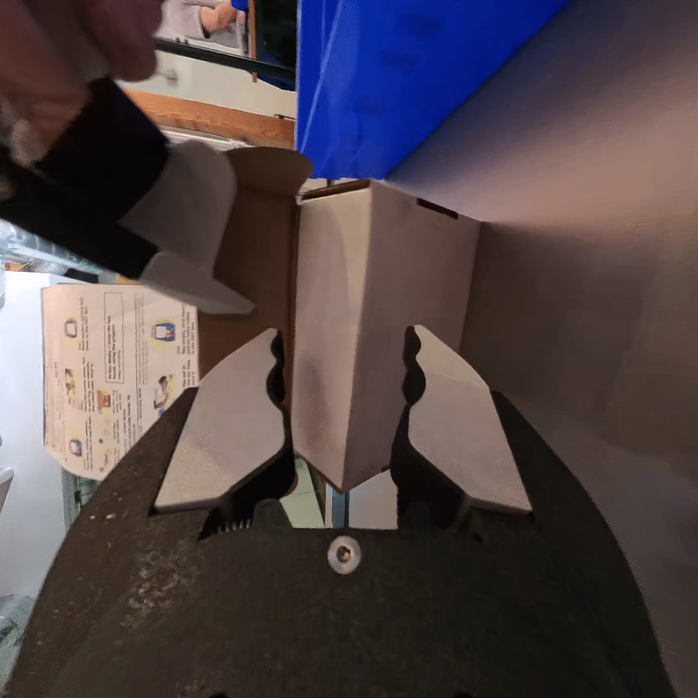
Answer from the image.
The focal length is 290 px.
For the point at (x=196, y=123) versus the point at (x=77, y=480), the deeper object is the point at (x=77, y=480).
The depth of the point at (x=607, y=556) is 0.2 ft.
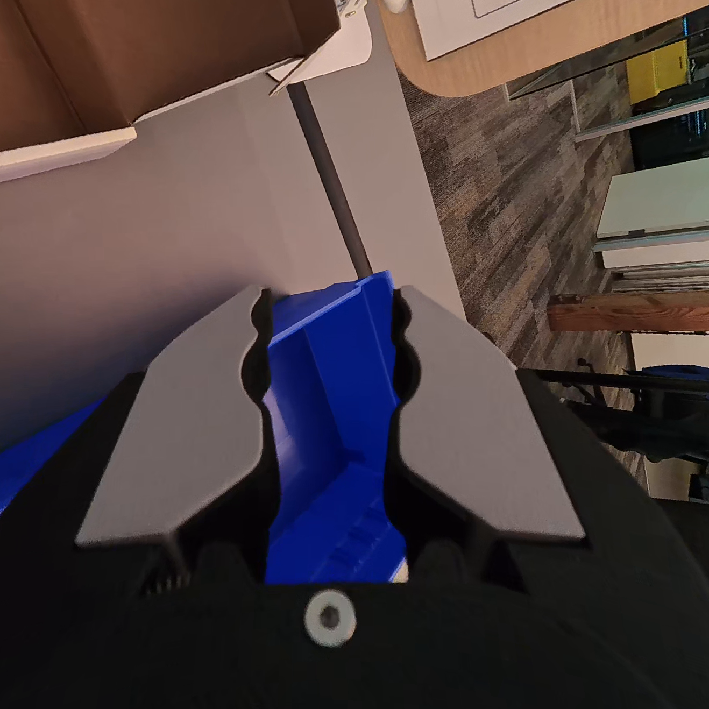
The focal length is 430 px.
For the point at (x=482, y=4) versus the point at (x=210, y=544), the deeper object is the point at (x=482, y=4).
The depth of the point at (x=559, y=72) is 9.0 ft.
